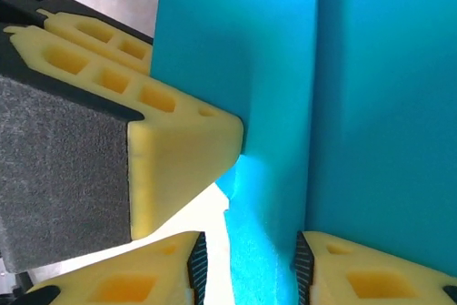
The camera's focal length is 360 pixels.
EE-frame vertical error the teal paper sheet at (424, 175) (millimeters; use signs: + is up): 29
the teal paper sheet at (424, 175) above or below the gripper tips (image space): above
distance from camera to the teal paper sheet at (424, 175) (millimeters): 74
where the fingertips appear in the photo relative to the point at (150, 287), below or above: above
